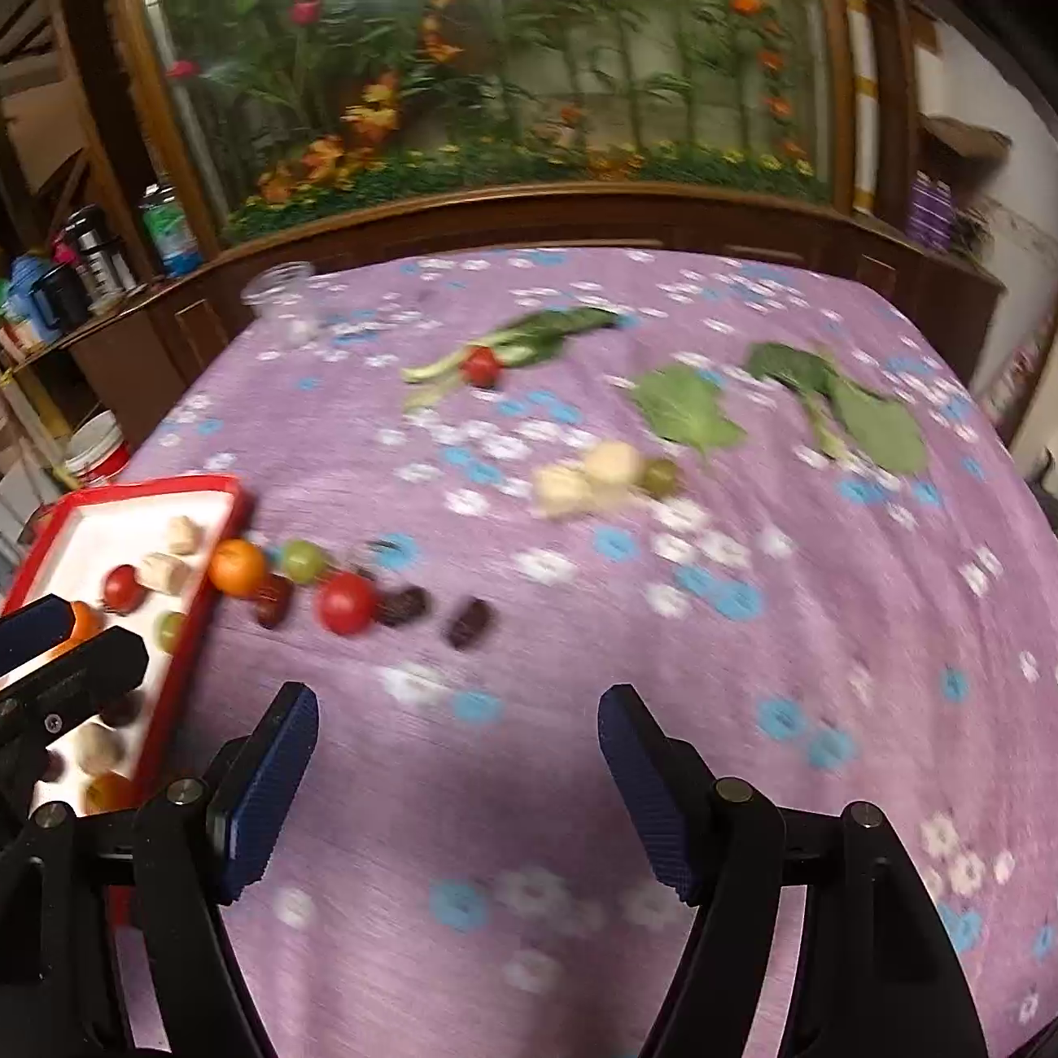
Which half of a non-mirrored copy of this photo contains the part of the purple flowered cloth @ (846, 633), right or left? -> right
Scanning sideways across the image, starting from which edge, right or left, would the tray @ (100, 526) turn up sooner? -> left
